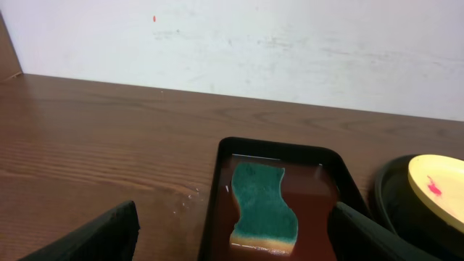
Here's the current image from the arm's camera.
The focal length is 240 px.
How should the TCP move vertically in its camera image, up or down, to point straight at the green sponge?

Down.

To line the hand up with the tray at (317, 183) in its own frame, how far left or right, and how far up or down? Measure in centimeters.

Right by 13cm, down by 16cm.

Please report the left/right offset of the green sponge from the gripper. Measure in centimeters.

Right by 4cm.

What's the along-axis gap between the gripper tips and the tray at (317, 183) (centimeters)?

21cm.

